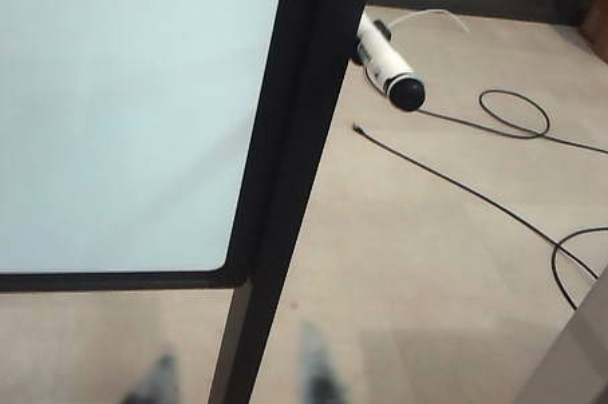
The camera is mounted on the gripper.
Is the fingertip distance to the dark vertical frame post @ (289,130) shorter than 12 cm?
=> Nope.
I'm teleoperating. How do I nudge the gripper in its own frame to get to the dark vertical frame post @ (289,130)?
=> 0.1 cm to the right, 7.9 cm down and 19.6 cm forward.
